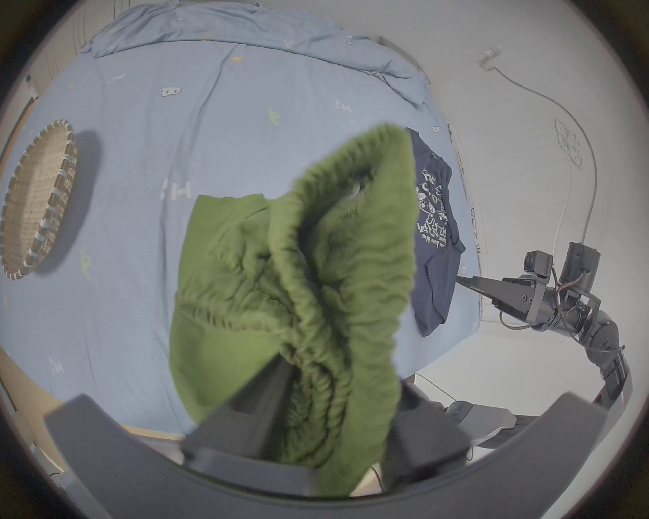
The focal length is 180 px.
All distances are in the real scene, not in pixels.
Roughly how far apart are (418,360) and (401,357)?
3.20 inches

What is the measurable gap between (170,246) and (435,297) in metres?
0.57

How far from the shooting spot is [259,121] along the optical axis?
26.6 cm

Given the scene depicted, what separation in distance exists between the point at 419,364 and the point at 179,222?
608mm

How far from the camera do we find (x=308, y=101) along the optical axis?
317 mm

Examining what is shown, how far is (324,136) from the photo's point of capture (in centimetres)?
32.7

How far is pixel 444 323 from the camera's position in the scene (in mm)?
460

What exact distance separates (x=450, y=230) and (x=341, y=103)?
49.7 cm

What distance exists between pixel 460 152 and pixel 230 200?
1038 millimetres

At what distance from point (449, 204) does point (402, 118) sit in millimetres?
345

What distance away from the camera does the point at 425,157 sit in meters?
0.44

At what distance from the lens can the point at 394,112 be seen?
46.6 centimetres

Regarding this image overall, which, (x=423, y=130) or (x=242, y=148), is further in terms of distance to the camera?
(x=423, y=130)

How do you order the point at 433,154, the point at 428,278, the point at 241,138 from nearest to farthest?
the point at 241,138 → the point at 428,278 → the point at 433,154

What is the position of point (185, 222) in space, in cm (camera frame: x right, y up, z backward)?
(-20.0, 5.3, -20.8)

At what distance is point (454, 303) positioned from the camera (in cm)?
48.8

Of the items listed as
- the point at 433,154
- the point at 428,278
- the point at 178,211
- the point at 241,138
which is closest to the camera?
the point at 178,211

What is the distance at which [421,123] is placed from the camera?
1.779 ft

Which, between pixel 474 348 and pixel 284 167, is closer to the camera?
pixel 284 167

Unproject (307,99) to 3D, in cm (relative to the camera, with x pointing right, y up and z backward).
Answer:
(-3.9, 37.4, -31.7)

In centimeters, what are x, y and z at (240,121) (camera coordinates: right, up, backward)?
(-15.5, 25.4, -25.0)

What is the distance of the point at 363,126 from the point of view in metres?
0.38

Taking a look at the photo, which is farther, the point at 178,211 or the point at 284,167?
the point at 284,167
